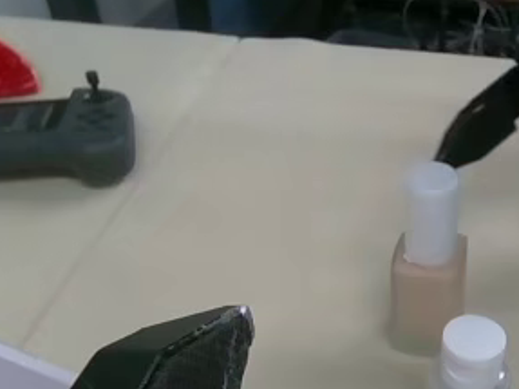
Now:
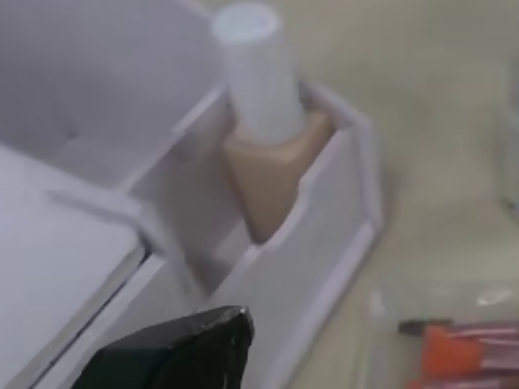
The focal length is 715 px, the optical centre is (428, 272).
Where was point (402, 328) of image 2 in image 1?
out of view
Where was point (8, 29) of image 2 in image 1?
out of view
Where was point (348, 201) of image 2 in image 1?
out of view
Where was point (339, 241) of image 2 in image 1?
out of view
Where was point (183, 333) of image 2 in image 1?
on the gripper
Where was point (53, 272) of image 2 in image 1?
out of view
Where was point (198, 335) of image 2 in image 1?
on the gripper
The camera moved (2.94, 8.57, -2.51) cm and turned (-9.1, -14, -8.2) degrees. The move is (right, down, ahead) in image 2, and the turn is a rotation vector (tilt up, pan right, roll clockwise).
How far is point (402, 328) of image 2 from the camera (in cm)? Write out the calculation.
Match in image 1: out of view, so can't triangulate
Estimated depth ≈ 30.6 cm
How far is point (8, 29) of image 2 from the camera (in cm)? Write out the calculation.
Match in image 1: out of view, so can't triangulate
Estimated depth ≈ 30.9 cm
